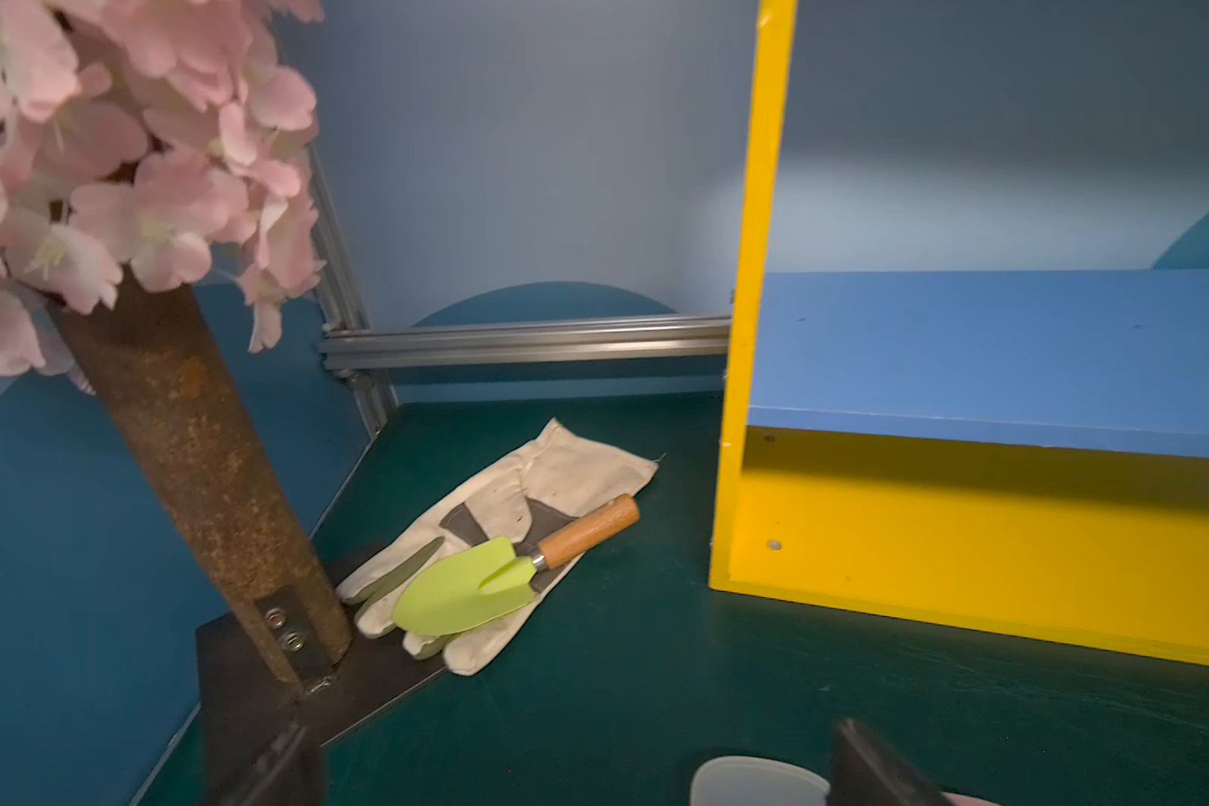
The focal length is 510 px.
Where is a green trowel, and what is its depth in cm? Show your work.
Location: (470, 586)
Edges: (393, 620), (637, 520)
Size in pixels = sqrt((637 - 393)^2 + (620 - 520)^2) = 264 px
True size: about 18.5 cm
Depth = focal length * true size / size in pixels = 510 * 18.5 / 264 = 35.7 cm
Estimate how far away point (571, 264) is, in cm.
53.3
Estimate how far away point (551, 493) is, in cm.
44.2
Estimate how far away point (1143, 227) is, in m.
0.448
